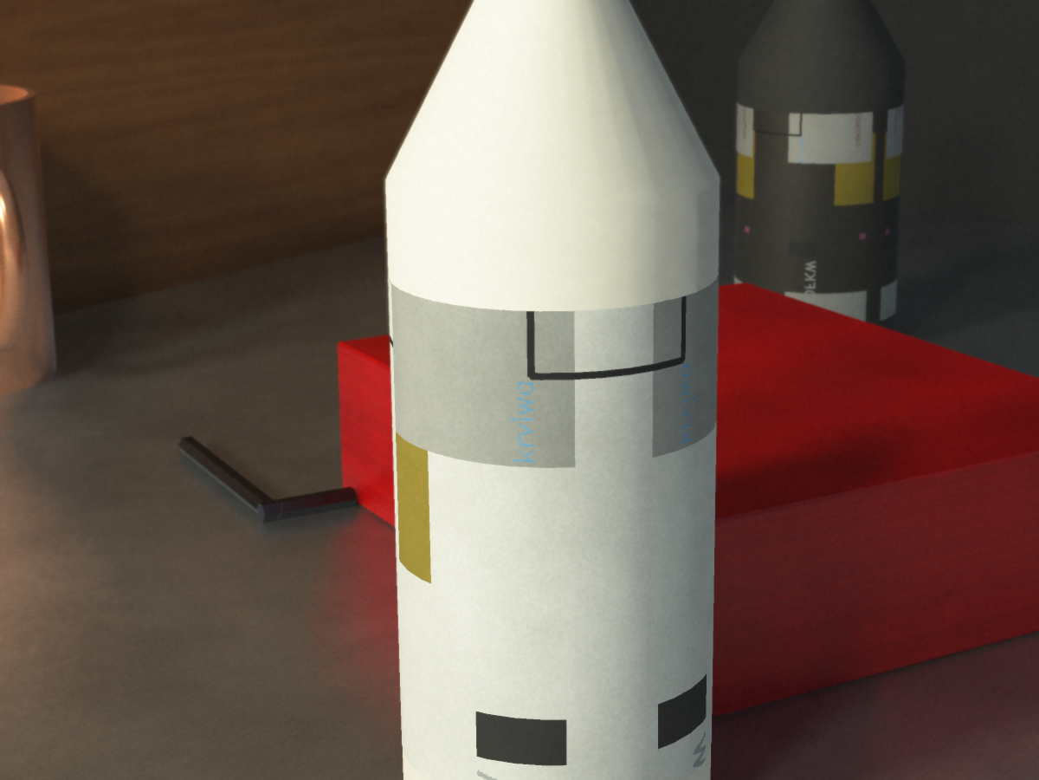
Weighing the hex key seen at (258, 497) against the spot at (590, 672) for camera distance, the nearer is the spot at (590, 672).
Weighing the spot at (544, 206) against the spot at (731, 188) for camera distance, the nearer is the spot at (544, 206).
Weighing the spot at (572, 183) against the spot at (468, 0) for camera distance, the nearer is the spot at (572, 183).
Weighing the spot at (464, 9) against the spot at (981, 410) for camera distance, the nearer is the spot at (981, 410).
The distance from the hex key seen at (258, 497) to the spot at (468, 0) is 0.51m.
